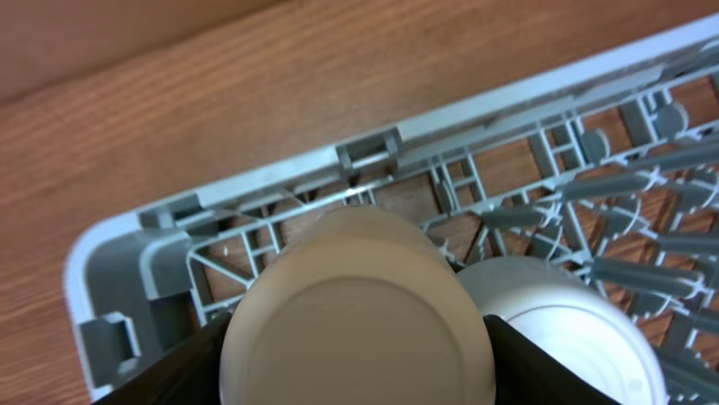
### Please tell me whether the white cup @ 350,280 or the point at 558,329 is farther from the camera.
the point at 558,329

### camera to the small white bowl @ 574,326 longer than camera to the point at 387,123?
no

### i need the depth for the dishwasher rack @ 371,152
around 18.2 centimetres

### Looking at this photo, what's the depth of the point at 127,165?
around 27.3 centimetres

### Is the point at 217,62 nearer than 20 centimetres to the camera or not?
no

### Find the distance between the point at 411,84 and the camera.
around 27.2 centimetres

